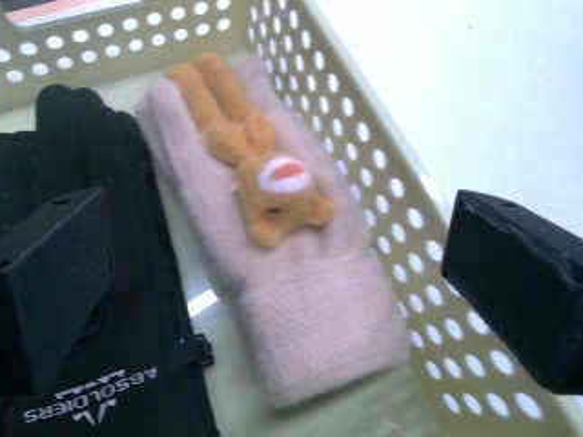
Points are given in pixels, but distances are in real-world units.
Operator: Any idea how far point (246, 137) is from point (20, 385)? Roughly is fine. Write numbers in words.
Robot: Fifteen centimetres
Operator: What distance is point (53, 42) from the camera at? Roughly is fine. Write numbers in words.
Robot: Twenty-two centimetres
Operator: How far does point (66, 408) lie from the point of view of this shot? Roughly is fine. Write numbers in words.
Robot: Fourteen centimetres
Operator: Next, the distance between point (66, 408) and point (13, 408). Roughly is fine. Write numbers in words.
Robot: Two centimetres
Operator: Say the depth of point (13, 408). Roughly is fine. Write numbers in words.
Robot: Fourteen centimetres
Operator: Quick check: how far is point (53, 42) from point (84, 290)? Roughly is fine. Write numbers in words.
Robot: Twenty centimetres
